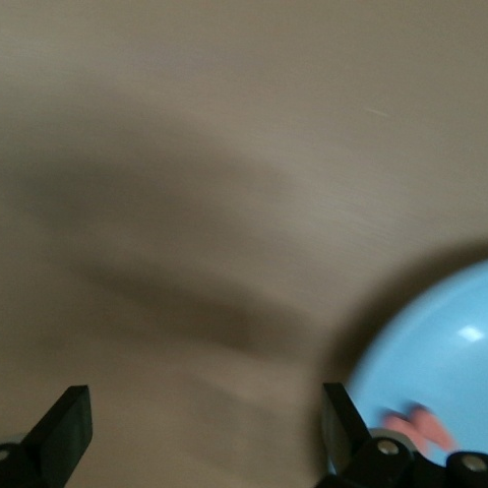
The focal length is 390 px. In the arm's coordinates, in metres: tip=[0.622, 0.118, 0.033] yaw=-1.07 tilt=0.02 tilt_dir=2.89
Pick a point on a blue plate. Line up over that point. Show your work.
Blue plate: pixel (469, 353)
Going straight down, the gripper lands at: (212, 351)
Error right in the picture ≈ 0.131 m
Error up in the picture ≈ -0.001 m
Picture right, in the arm's axes = (cos(yaw), sin(yaw)) = (cos(-1.07), sin(-1.07)) = (0.480, -0.877)
Picture up, in the arm's axes = (-sin(yaw), cos(yaw)) = (0.877, 0.480)
Move = error right × picture right + error up × picture up = 0.131 × (0.480, -0.877) + (-0.001) × (0.877, 0.480) = (0.062, -0.115) m
New position = tip + move = (0.622, 0.118) + (0.062, -0.115) = (0.684, 0.003) m
Length of the move = √(0.062² + (-0.115)²) = 0.131 m
Lined up before moving (within 0.02 m)? 0.131 ≥ 0.02, so no
